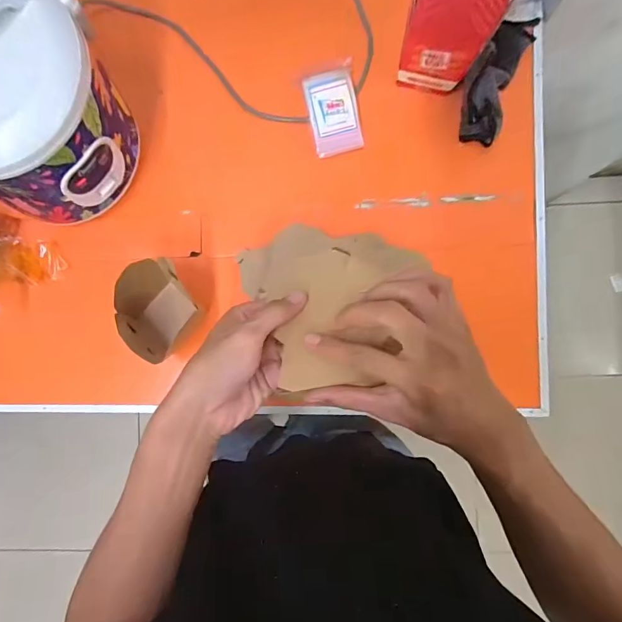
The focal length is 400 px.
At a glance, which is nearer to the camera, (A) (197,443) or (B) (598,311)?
(A) (197,443)

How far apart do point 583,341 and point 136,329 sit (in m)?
1.642

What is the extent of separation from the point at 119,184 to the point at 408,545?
63.6cm

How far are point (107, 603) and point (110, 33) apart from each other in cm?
80.7

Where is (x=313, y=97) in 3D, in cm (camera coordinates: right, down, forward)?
(-0.4, -32.8, 67.4)

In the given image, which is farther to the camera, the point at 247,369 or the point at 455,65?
the point at 455,65

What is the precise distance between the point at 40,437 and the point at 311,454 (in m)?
1.485

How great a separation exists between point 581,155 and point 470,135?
2.747 ft

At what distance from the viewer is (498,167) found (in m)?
0.808

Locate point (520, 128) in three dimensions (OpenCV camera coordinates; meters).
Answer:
(0.343, -0.298, 0.760)

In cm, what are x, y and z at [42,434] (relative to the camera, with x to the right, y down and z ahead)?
(-109.8, 50.5, 146.1)

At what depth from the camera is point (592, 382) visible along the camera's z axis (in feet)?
5.310

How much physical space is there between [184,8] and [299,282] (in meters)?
0.508

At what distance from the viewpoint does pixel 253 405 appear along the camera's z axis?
330mm

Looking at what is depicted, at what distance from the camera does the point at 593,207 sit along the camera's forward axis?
1.504 m

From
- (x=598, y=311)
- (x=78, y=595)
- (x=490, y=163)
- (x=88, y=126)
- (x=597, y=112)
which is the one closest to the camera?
(x=78, y=595)

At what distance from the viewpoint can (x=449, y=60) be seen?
0.636 meters

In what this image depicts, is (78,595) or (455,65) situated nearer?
(78,595)

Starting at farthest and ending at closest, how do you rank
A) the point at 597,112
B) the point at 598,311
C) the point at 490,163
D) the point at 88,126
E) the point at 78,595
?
the point at 598,311 > the point at 597,112 > the point at 490,163 > the point at 88,126 > the point at 78,595

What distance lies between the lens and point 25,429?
1.404 meters

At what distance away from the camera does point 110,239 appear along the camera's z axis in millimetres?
708

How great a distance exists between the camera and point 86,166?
531 mm

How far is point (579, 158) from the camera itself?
1.323m
